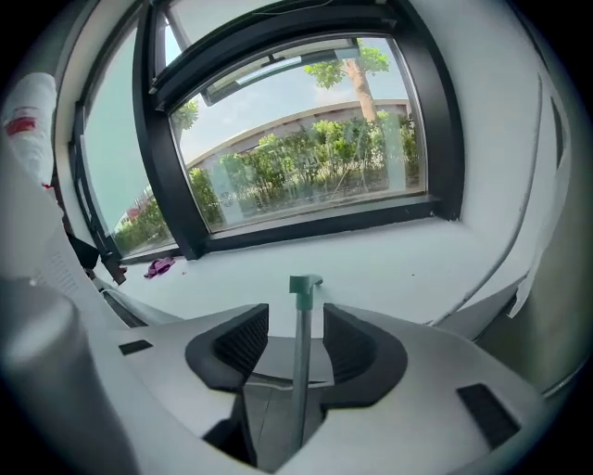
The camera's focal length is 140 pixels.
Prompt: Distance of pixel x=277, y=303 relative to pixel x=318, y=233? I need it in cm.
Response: 24.0 centimetres

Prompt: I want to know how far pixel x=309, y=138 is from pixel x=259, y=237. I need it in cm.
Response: 35.6 centimetres

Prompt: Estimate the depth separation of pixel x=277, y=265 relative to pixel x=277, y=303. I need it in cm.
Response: 10.3 centimetres

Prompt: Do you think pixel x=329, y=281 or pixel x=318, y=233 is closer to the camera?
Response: pixel x=329, y=281

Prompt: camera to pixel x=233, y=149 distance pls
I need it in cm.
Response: 42.7 centimetres

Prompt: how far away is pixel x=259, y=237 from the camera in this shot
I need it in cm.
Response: 45.0 centimetres

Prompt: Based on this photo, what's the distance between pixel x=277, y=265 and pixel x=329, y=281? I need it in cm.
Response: 13.9 centimetres

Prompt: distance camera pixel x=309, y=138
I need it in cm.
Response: 38.7 centimetres

